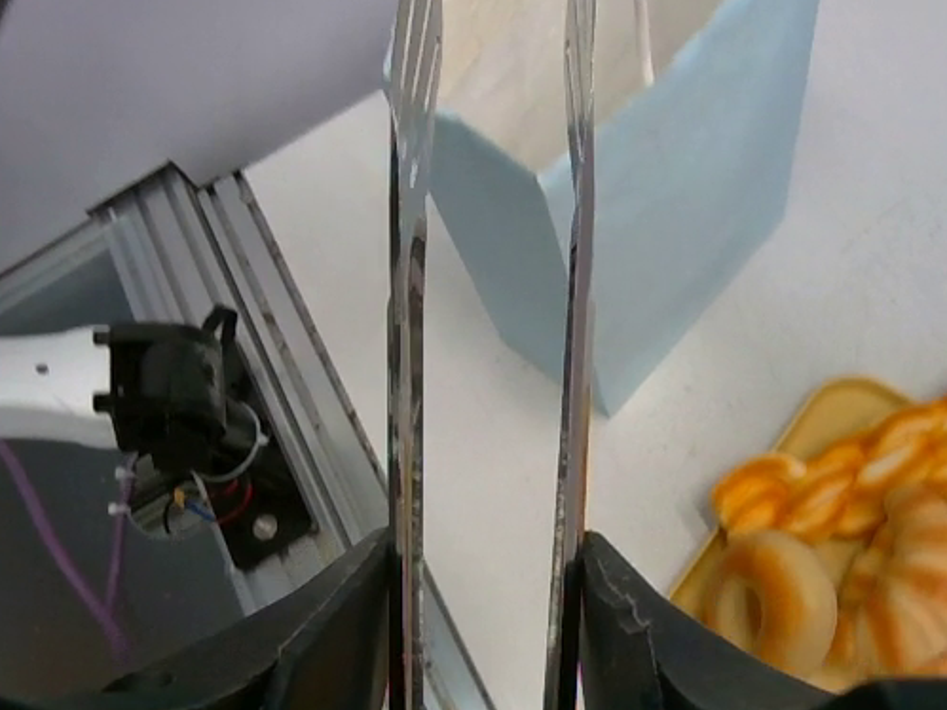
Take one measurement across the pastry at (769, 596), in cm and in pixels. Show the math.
Physical size: about 7.0 cm
Edges: (719, 575), (834, 623)
Size in pixels = sqrt((834 - 719)^2 + (623 - 575)^2) = 125 px
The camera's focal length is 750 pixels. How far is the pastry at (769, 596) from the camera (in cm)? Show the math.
Distance = focal length * physical size / size in pixels = 750 * 7.0 / 125 = 42.0 cm
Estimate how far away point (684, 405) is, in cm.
53.6
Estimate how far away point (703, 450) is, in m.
0.523
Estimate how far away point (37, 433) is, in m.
0.462
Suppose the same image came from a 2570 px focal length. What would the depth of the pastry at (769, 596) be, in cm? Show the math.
Distance = focal length * physical size / size in pixels = 2570 * 7.0 / 125 = 143.9 cm
